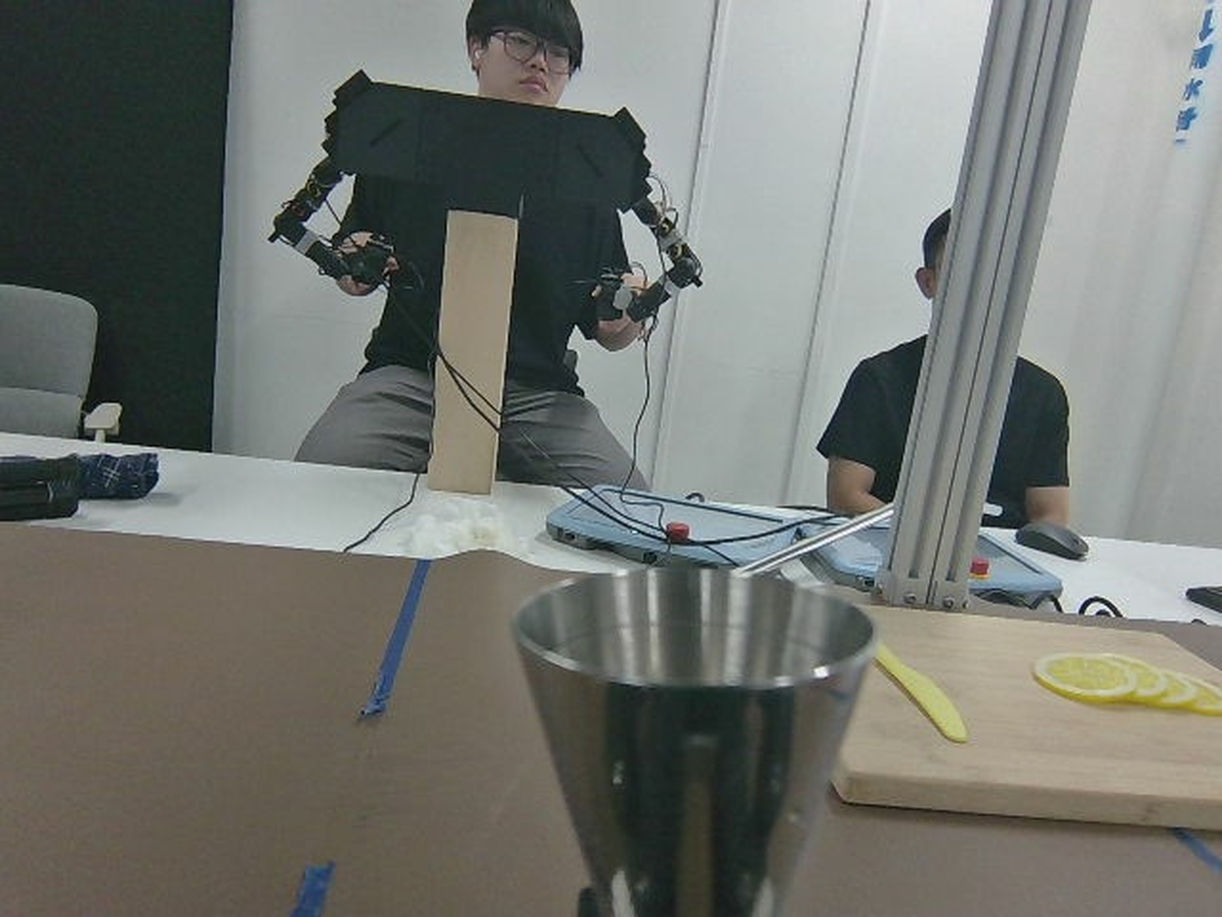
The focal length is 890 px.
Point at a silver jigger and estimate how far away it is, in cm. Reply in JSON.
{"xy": [694, 692], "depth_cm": 12.4}
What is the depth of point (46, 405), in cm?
215.3
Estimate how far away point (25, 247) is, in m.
2.201
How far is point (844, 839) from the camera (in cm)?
39.8
